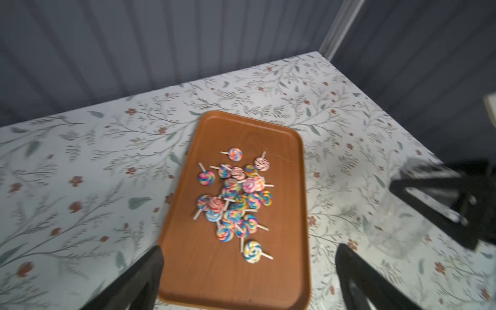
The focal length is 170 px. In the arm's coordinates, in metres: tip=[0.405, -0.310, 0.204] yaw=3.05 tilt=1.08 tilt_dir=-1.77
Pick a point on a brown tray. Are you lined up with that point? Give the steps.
Brown tray: pixel (209, 278)
Going straight down, the gripper lands at: (224, 270)
Error right in the image ~ -0.019 m
Error up in the image ~ -0.009 m
Image right, in the arm's axes = (cos(yaw), sin(yaw)) = (cos(3.05), sin(3.05)) = (-0.996, 0.091)
Image up, in the arm's axes = (-sin(yaw), cos(yaw)) = (-0.091, -0.996)
Move = error right * image right + error up * image up = -0.019 * (-0.996, 0.091) + (-0.009) * (-0.091, -0.996) = (0.020, 0.007) m
New position = tip + move = (0.405, -0.310) + (0.020, 0.007) = (0.425, -0.303) m
Length of the move = sqrt(0.020**2 + 0.007**2) = 0.021 m
Lined up (within 0.02 m)? 0.021 >= 0.02, so no
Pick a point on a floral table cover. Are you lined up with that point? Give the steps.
Floral table cover: pixel (90, 164)
Going straight down, the gripper lands at: (224, 270)
Error right in the image ~ -0.227 m
Error up in the image ~ 0.137 m
Image right, in the arm's axes = (cos(yaw), sin(yaw)) = (cos(3.05), sin(3.05)) = (-0.996, 0.091)
Image up, in the arm's axes = (-sin(yaw), cos(yaw)) = (-0.091, -0.996)
Move = error right * image right + error up * image up = -0.227 * (-0.996, 0.091) + 0.137 * (-0.091, -0.996) = (0.214, -0.157) m
New position = tip + move = (0.405, -0.310) + (0.214, -0.157) = (0.619, -0.467) m
Length of the move = sqrt(0.214**2 + (-0.157)**2) = 0.265 m
Lined up (within 0.02 m)? 0.265 >= 0.02, so no
